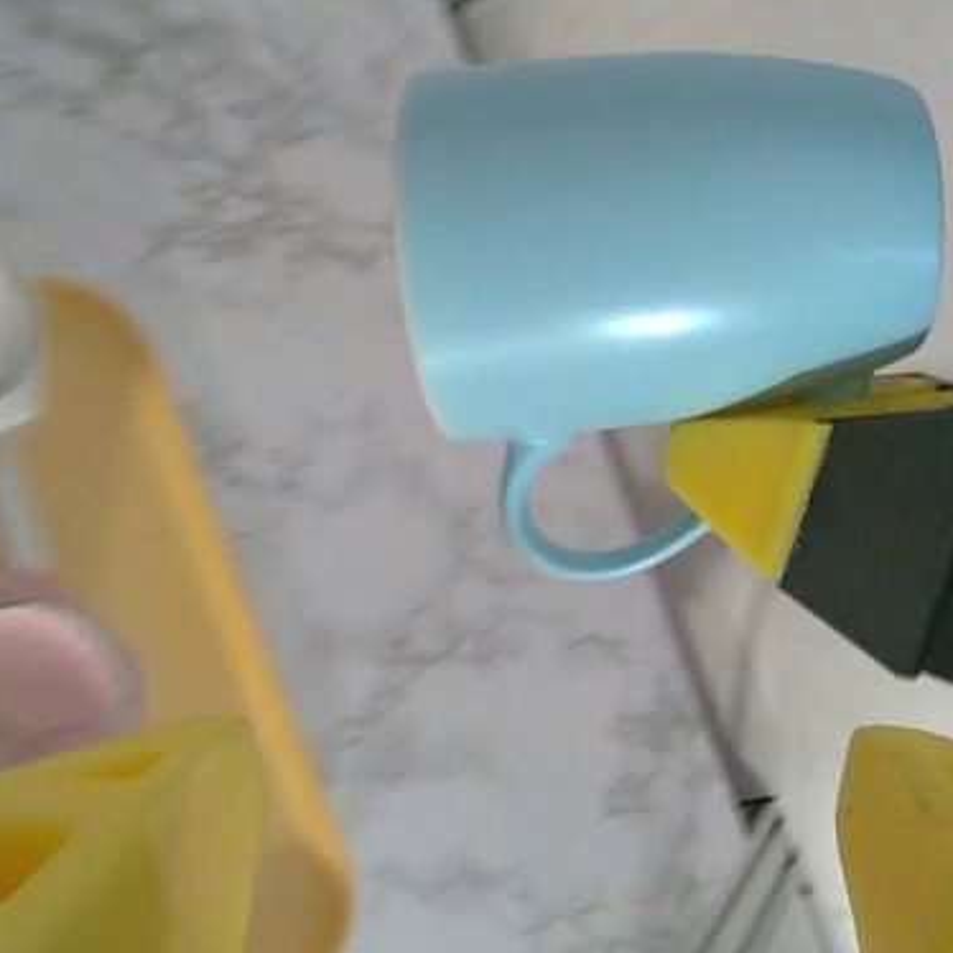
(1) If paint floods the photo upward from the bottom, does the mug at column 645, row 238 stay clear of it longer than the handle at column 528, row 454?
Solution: Yes.
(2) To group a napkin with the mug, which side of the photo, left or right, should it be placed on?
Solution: Right.
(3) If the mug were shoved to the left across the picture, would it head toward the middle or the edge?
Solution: The middle.
